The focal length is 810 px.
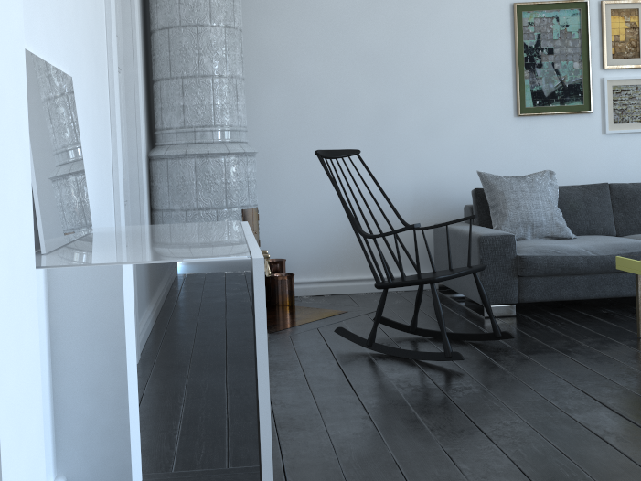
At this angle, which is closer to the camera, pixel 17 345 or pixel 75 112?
pixel 17 345

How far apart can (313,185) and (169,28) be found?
150 cm

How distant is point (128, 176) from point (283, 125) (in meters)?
1.49

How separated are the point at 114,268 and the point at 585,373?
2.43 meters

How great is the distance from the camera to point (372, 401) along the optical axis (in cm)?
318

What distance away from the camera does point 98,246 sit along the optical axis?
18.3 ft

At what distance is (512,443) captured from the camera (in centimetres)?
268

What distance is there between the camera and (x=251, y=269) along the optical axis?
1.80m

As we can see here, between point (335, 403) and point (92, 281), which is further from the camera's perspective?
point (335, 403)

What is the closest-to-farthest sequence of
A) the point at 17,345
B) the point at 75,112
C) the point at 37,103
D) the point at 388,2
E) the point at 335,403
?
the point at 17,345, the point at 37,103, the point at 75,112, the point at 335,403, the point at 388,2

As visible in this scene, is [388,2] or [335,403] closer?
[335,403]

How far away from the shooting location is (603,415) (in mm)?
2931

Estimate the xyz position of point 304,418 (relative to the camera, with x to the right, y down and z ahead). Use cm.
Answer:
(-6, 65, 299)

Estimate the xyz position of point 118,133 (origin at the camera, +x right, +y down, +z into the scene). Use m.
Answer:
(-0.89, -0.47, 3.49)

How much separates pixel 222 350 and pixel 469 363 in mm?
2204

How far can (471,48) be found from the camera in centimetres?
574

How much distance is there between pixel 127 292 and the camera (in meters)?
1.68

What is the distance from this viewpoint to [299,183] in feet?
18.6

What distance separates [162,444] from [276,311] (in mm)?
3457

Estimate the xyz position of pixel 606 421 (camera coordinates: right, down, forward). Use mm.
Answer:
(984, 619, 2870)

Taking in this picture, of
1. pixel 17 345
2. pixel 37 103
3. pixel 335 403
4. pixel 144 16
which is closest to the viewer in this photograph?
pixel 17 345

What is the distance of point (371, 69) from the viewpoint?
18.6ft

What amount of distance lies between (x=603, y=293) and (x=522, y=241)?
22.6 inches
